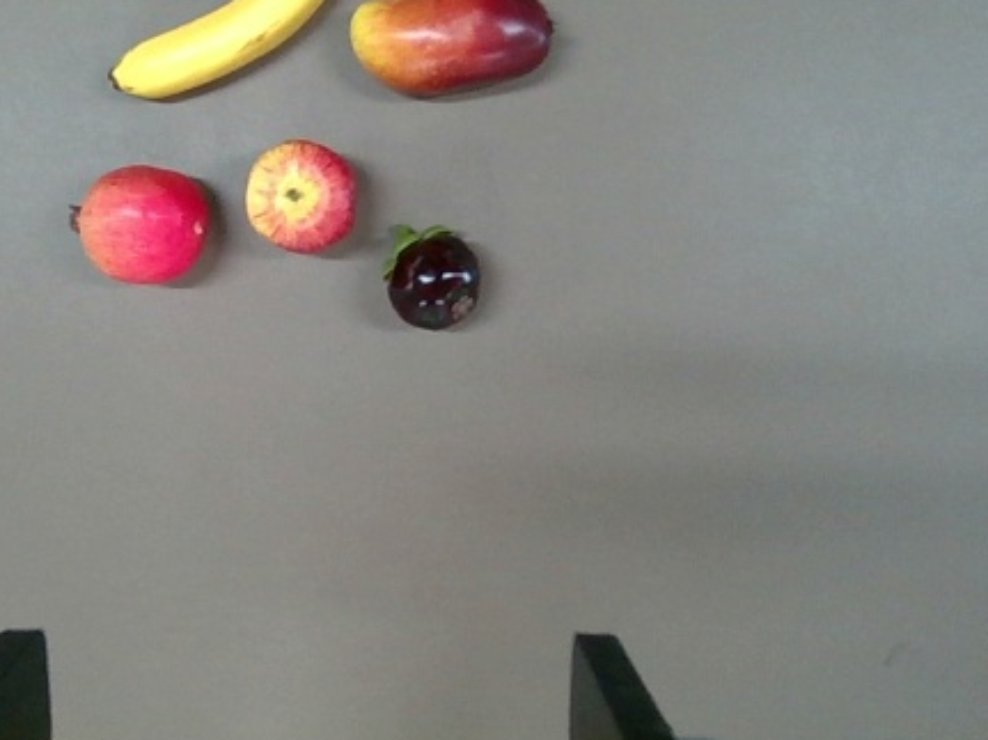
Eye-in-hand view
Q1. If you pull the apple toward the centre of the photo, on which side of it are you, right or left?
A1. right

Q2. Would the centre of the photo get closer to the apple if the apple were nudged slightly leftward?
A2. no

